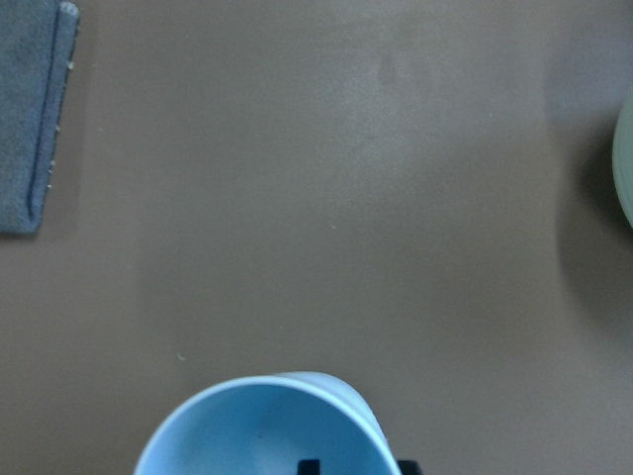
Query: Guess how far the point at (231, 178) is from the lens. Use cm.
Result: 22.1 centimeters
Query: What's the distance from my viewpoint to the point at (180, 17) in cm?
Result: 23.4 centimeters
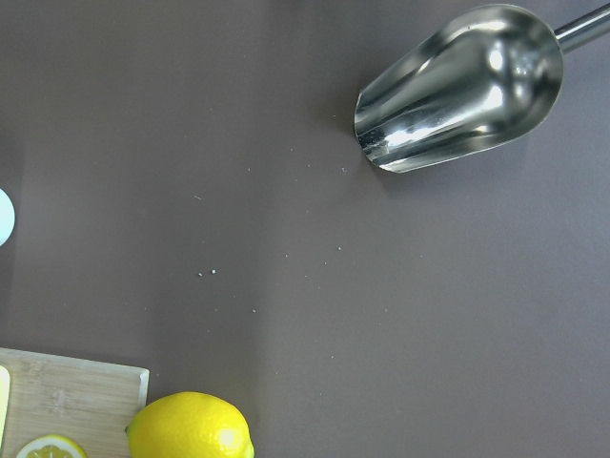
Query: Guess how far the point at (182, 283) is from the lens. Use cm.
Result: 35.5 centimeters
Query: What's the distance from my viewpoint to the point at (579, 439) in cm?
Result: 35.3 centimeters
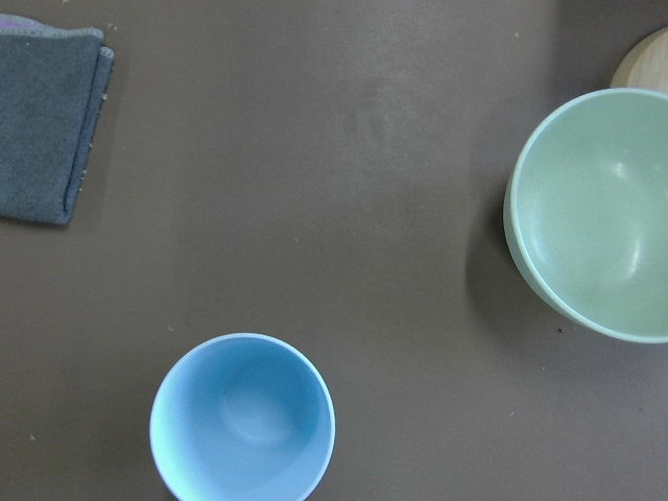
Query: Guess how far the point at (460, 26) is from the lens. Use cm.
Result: 32.3 centimeters
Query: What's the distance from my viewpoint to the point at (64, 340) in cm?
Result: 28.5 centimeters
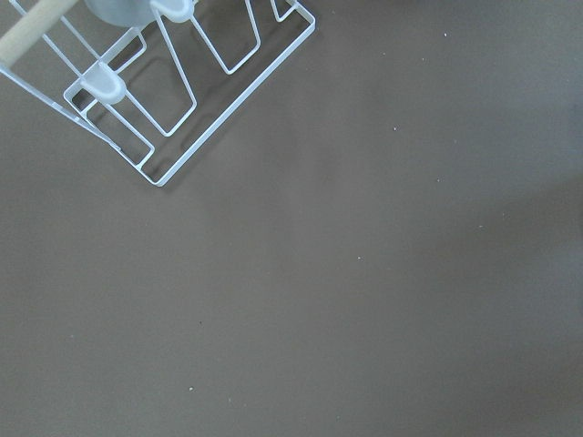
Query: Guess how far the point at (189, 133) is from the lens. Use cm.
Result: 41.9 centimeters
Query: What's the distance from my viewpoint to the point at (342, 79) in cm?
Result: 42.3 centimeters
